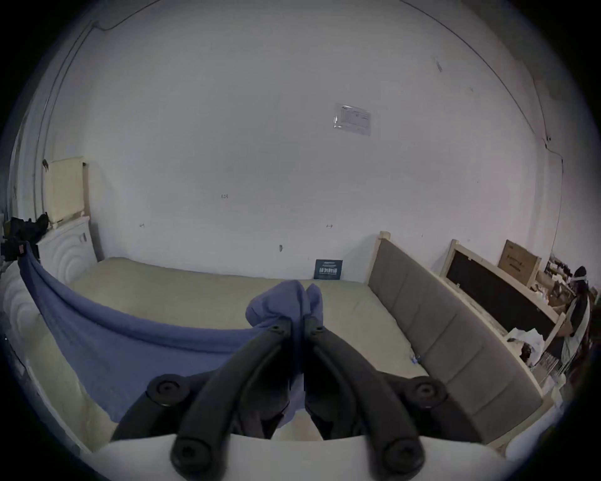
What's the z-distance of the spot at pixel (x=448, y=158) from the camera? Answer: Around 93.0 centimetres.
Give an estimate of the distance between the spot at pixel (x=275, y=248) and the spot at pixel (x=202, y=239). Answer: Around 45.3 centimetres.
is the spot at pixel (x=456, y=252) behind the spot at pixel (x=386, y=136) depth-wise Answer: Yes.
Any idea how far the spot at pixel (x=375, y=271) is from the spot at pixel (x=448, y=158)? Answer: Around 102.6 centimetres.
Give me the depth of the spot at pixel (x=167, y=270). Answer: Around 93.6 centimetres.
Between the spot at pixel (x=456, y=252) and the spot at pixel (x=167, y=270), how far is it? Answer: Around 224.9 centimetres.
Given 200 centimetres, is the spot at pixel (x=375, y=271) nearer the camera than that? Answer: Yes.
